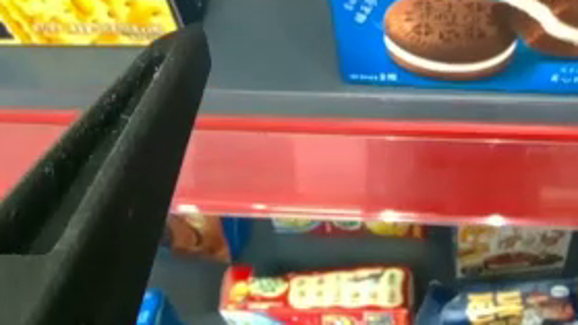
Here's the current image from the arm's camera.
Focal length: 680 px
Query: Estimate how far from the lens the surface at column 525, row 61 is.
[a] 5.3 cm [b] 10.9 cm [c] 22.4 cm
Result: c
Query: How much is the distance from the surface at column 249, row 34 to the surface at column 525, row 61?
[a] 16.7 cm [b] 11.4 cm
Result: b
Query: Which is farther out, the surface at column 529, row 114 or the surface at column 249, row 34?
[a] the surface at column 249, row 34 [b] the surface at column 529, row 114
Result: a
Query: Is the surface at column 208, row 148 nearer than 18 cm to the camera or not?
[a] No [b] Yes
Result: a
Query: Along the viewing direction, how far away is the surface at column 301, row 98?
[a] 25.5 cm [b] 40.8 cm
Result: a
